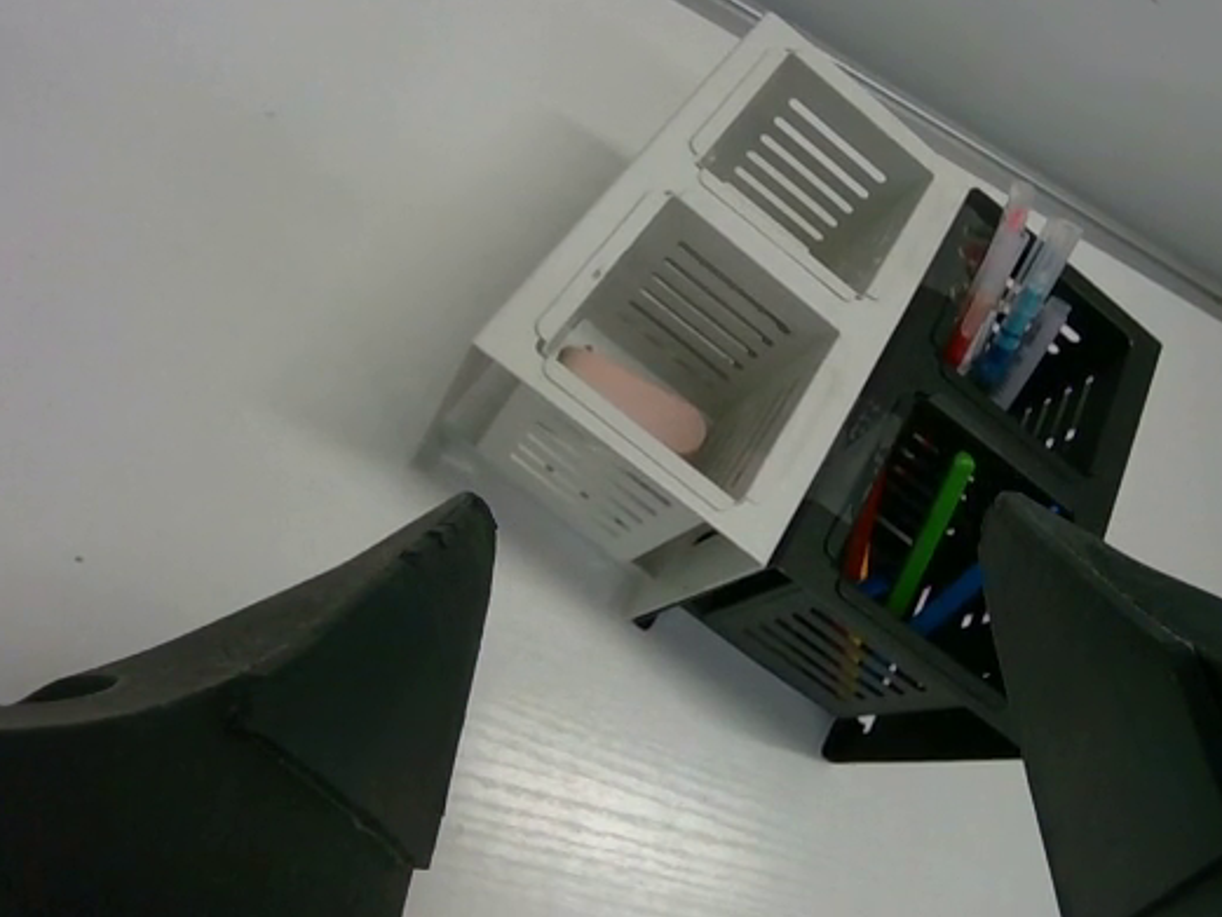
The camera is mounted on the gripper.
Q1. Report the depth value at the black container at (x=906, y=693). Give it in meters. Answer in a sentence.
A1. Seen from the camera, the black container at (x=906, y=693) lies at a depth of 0.323 m.

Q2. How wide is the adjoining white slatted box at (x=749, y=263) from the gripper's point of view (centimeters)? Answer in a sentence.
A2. In reality, the adjoining white slatted box at (x=749, y=263) is 10.4 cm wide.

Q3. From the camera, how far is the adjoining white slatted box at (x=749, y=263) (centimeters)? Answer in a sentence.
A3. The estimated depth of the adjoining white slatted box at (x=749, y=263) from the camera is 31.0 cm.

